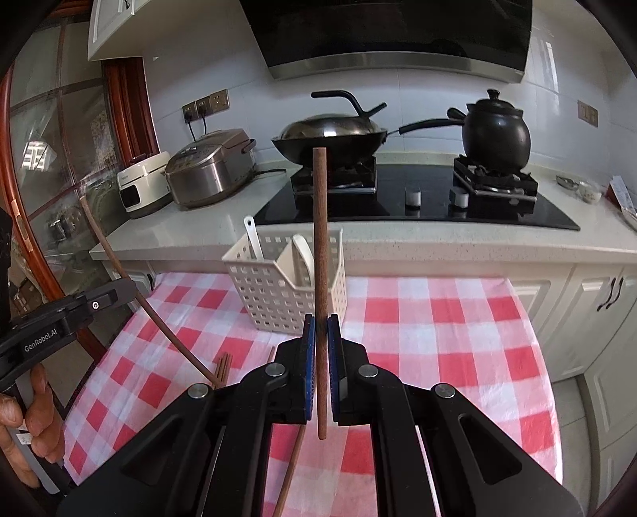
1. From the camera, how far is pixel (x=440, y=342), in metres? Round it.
Approximately 0.32 metres.
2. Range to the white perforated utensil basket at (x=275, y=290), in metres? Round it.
Around 0.32 metres.
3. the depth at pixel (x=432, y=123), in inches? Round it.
Estimated at 20 inches.
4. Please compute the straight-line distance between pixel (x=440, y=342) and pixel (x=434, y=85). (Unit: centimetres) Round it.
About 86 centimetres, straight-line.
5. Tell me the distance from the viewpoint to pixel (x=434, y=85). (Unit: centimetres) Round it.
Depth: 64 centimetres.
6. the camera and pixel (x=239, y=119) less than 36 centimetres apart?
no
